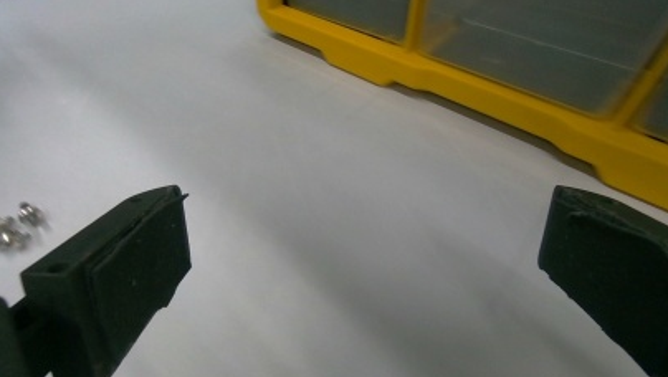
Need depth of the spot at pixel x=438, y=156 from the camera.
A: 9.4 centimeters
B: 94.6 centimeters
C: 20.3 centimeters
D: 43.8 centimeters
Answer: C
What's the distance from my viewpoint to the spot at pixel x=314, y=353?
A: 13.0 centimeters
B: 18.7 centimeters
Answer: A
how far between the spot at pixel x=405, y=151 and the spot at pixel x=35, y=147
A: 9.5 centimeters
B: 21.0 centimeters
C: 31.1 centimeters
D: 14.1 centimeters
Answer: B
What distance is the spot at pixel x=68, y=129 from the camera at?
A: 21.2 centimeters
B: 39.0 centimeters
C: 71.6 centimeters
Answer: A
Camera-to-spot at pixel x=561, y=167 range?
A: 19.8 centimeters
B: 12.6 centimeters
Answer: A
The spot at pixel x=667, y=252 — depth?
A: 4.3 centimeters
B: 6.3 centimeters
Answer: B
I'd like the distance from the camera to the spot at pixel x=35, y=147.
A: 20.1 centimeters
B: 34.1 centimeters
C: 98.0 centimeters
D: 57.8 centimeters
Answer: A
